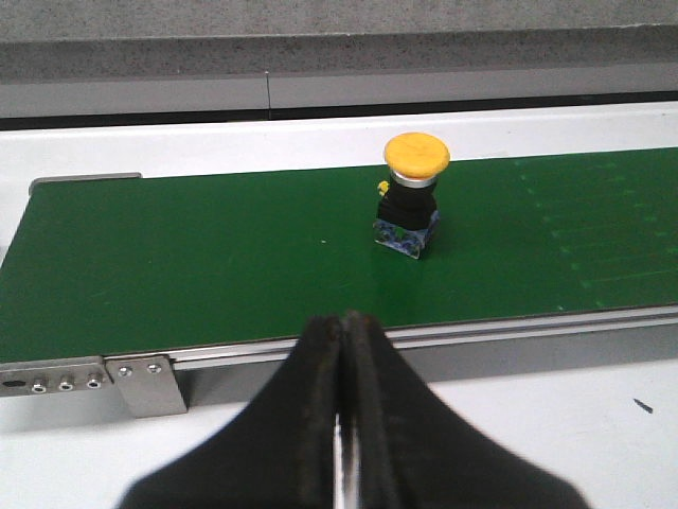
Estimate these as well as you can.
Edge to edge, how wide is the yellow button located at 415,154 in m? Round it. 0.04
